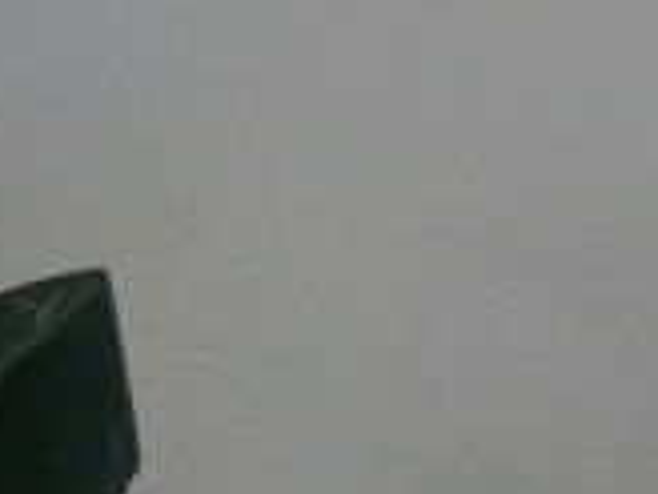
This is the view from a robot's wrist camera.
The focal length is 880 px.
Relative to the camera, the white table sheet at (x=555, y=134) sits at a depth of 241mm.
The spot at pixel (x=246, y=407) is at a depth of 200mm.
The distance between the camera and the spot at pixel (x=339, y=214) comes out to 240mm.
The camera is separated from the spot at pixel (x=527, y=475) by 166mm.
